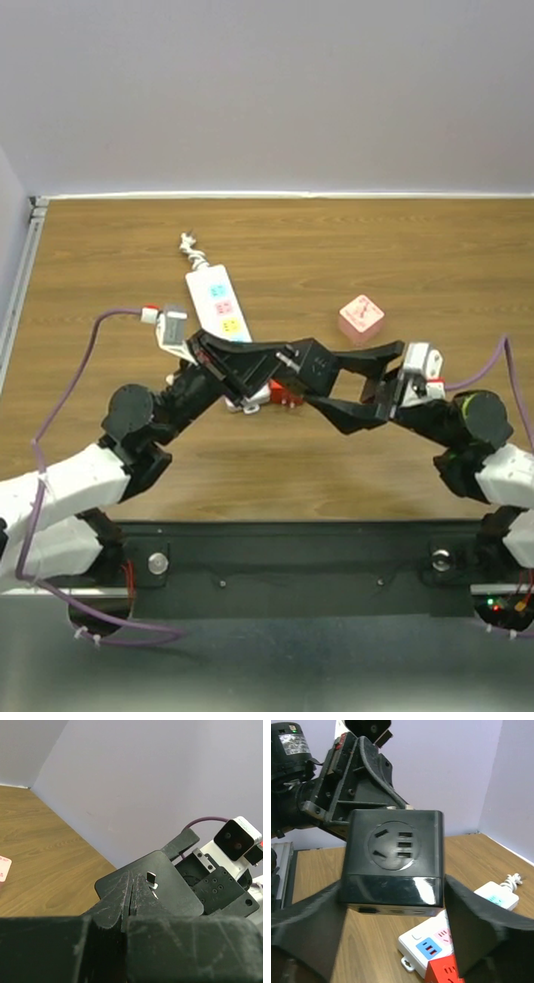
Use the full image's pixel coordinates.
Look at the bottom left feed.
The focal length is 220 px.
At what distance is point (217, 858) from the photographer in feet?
0.884

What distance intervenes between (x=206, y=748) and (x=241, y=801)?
0.667 ft

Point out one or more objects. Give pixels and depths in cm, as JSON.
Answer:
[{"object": "small metal prong", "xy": [152, 880], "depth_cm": 15.4}]

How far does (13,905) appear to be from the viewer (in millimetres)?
411

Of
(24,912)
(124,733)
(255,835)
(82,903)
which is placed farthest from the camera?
(124,733)

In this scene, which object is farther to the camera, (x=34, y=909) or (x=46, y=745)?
(x=46, y=745)

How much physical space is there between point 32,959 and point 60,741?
92.2 centimetres

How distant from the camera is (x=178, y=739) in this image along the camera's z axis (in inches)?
27.08

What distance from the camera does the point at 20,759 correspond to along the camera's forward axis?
0.749 meters

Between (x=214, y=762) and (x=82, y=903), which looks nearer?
(x=82, y=903)

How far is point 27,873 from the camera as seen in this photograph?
1.630 feet

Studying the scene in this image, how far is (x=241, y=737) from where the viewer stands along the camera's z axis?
63.2cm

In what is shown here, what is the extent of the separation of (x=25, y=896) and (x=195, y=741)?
0.651 metres

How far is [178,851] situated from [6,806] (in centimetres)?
60.6

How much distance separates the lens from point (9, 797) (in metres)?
0.705

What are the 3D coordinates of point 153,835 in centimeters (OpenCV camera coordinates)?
(7.9, -5.6, 77.2)

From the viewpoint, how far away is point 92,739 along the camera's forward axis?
0.773 meters

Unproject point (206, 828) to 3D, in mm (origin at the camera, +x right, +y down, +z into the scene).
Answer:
(254, -77, 716)
